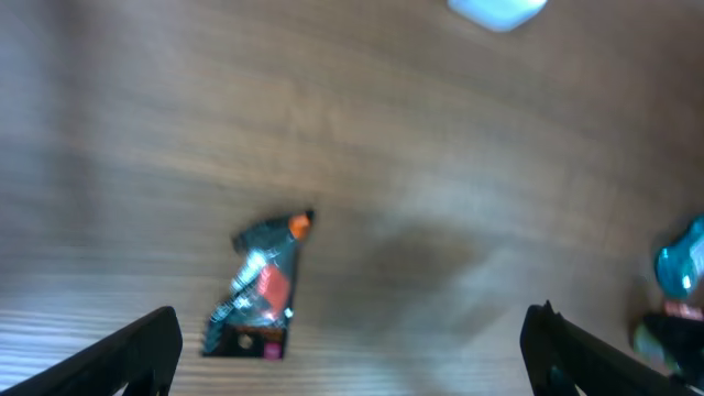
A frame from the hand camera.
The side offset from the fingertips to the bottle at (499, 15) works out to 156 mm right.
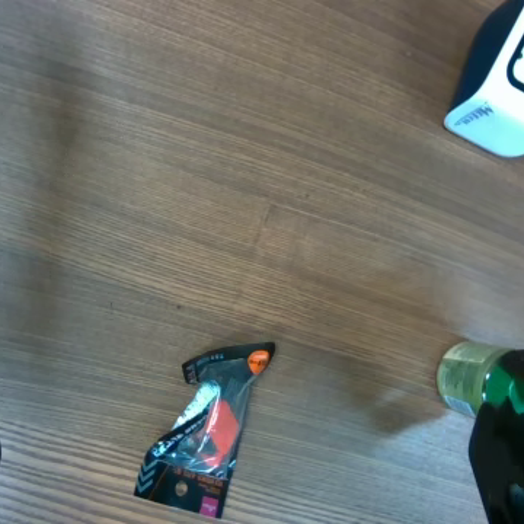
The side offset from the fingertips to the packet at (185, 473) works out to 38 mm left.
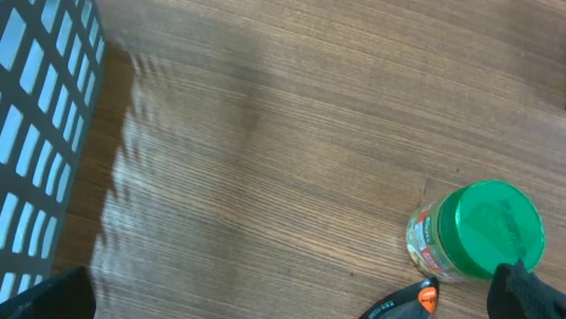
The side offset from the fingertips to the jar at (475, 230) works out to 118 mm right.
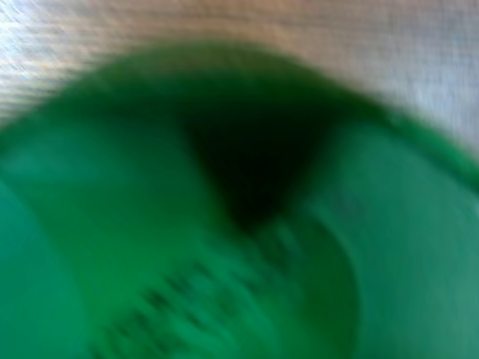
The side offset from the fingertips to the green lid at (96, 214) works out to 34 mm left.
